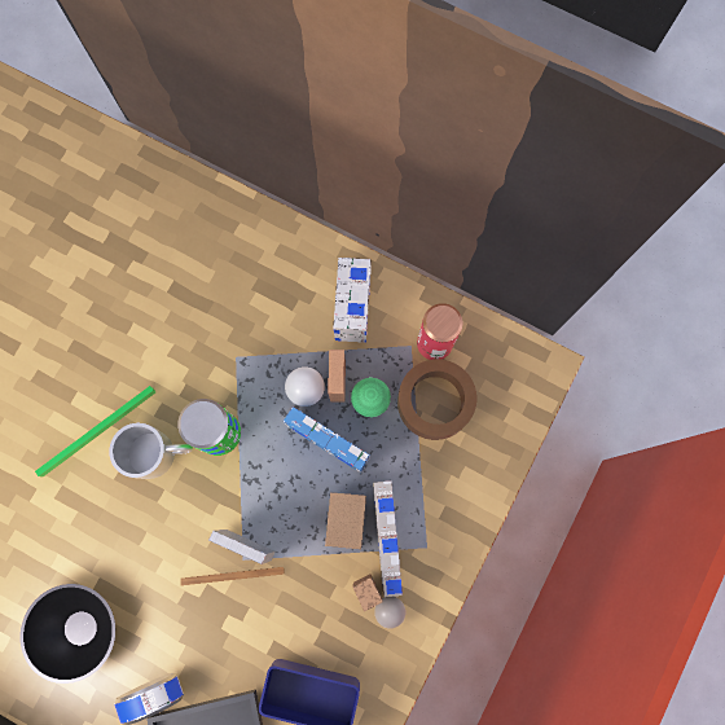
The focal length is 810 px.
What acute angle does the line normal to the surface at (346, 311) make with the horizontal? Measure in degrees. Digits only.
90
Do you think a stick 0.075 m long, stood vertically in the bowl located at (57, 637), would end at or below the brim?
No
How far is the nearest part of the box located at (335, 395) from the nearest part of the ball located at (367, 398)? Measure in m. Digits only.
0.010
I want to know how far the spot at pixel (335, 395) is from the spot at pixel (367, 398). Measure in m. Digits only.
0.044
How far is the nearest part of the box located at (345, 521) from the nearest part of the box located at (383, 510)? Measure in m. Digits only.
0.011
